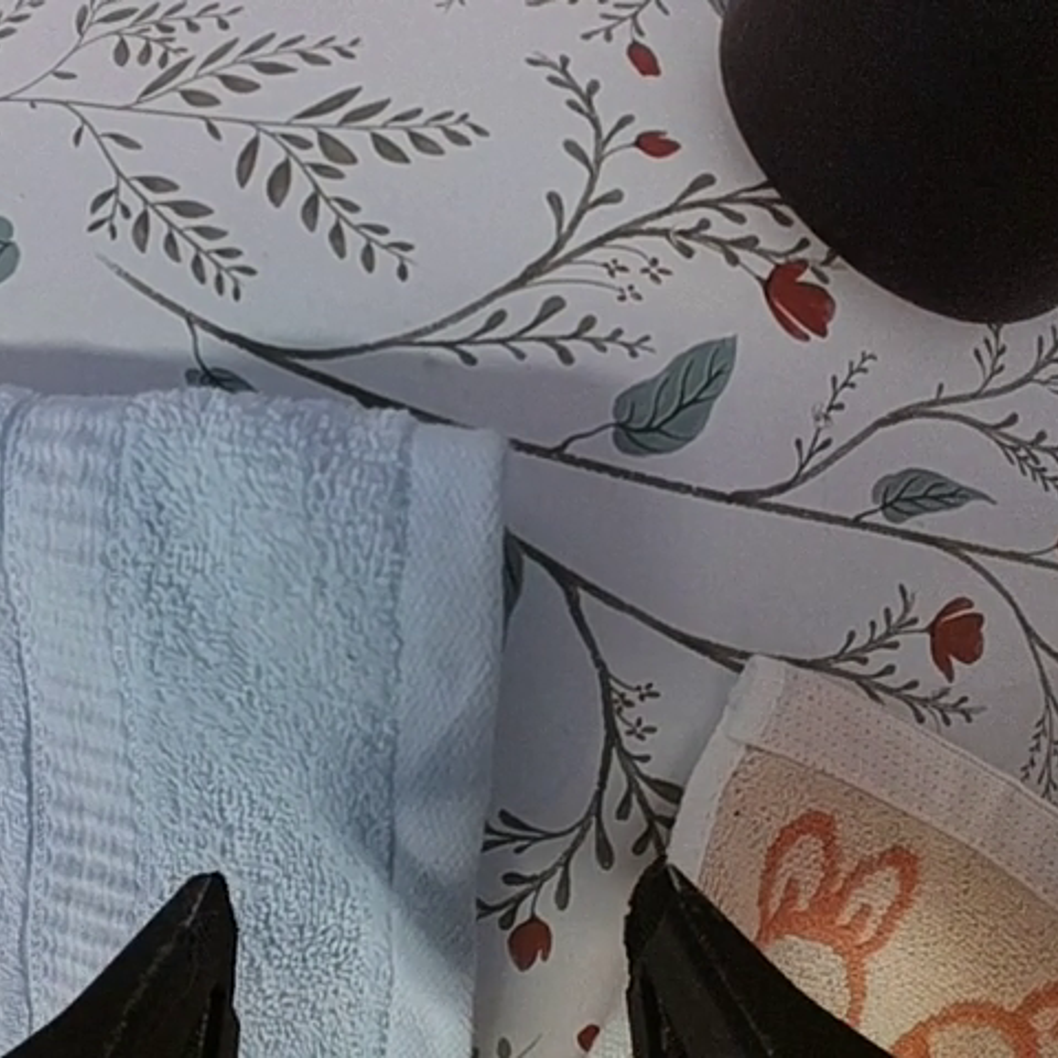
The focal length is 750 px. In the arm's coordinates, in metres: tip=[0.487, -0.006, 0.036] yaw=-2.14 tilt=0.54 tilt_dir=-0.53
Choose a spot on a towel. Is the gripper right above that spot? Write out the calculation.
Towel: pixel (62, 655)
Spot straight below the gripper: (436, 853)
Error right in the picture ≈ -0.068 m
Error up in the picture ≈ 0.034 m
Picture right, in the arm's axes = (cos(yaw), sin(yaw)) = (cos(-2.14), sin(-2.14)) = (-0.539, -0.842)
Picture up, in the arm's axes = (-sin(yaw), cos(yaw)) = (0.842, -0.539)
Move = error right × picture right + error up × picture up = -0.068 × (-0.539, -0.842) + 0.034 × (0.842, -0.539) = (0.065, 0.039) m
Goal = tip + move = (0.487, -0.006) + (0.065, 0.039) = (0.552, 0.033) m
Length of the move = √(0.065² + 0.039²) = 0.076 m
Lined up (within 0.02 m)? 0.076 ≥ 0.02, so no
